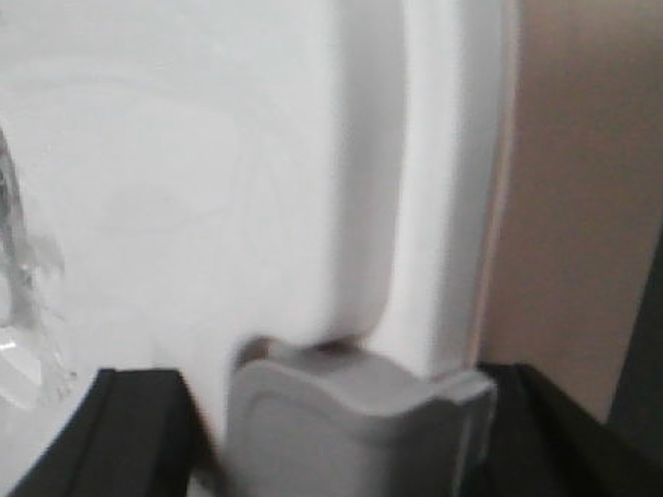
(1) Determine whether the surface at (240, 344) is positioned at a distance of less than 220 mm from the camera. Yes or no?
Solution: Yes.
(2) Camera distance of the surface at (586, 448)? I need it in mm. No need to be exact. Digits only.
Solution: 88
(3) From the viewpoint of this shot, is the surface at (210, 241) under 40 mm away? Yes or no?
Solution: No.
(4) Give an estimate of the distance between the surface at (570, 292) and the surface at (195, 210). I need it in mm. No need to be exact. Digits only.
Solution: 53
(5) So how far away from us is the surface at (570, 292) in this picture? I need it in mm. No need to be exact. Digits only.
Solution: 103
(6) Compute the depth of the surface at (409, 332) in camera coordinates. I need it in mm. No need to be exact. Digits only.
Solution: 89
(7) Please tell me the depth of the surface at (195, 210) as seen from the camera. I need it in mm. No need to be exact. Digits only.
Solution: 105
